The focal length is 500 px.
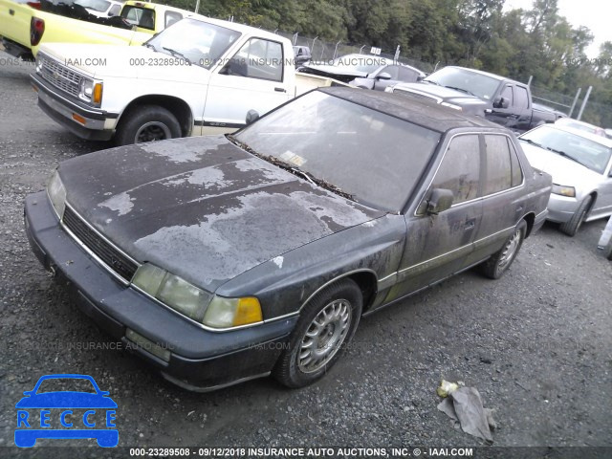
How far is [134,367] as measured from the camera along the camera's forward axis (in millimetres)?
2893

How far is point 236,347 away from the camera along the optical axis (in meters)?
2.41

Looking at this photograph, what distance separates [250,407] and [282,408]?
0.63 feet

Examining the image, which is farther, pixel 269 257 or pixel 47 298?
pixel 47 298

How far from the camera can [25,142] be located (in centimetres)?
607

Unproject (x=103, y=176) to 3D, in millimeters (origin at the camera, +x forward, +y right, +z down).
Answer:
(3125, -1276, -335)

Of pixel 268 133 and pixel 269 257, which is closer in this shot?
pixel 269 257

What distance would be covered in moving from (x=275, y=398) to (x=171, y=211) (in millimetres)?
1250

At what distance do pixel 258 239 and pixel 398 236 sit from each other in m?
1.00

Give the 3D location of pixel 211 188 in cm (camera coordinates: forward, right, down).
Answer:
(311, -59, -26)

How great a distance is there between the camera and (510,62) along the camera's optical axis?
61938 millimetres

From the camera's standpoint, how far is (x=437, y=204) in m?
3.33

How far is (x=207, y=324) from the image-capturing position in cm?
238

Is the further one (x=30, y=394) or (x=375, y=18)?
(x=375, y=18)

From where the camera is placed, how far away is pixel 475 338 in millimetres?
4195

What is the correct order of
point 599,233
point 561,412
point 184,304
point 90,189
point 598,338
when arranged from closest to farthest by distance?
1. point 184,304
2. point 90,189
3. point 561,412
4. point 598,338
5. point 599,233

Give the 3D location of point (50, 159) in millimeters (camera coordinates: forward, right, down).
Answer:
(5660, -2924, -803)

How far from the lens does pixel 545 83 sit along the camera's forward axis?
62.6 m

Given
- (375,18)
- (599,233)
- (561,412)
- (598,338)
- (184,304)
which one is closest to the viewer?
(184,304)

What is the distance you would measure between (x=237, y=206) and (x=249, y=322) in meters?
0.80

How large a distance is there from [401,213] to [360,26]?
1847 inches

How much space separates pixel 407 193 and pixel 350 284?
2.71 ft

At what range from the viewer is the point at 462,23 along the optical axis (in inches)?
2382
